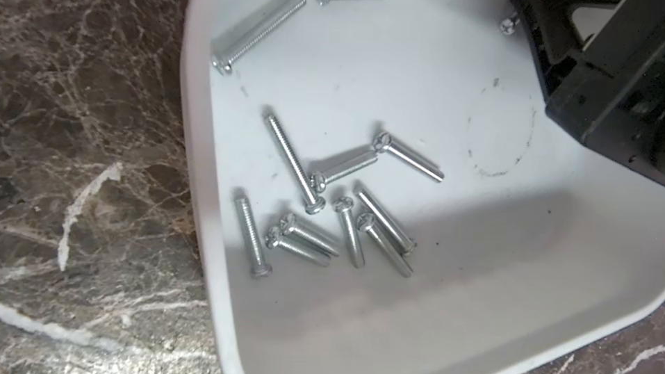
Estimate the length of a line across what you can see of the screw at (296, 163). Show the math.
Physical size ≈ 4.2 cm
Edges: (274, 114), (318, 212)
Size in pixels = √((318 − 274)² + (212 − 114)²) = 107 px
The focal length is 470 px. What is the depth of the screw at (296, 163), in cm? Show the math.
Depth = focal length × physical size / size in pixels = 470 × 4.2 / 107 = 18.4 cm
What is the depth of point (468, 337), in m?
0.20
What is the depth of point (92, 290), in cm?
16.9
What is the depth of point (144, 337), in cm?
18.1
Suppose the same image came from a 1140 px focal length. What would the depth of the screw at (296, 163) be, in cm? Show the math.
Depth = focal length × physical size / size in pixels = 1140 × 4.2 / 107 = 44.7 cm
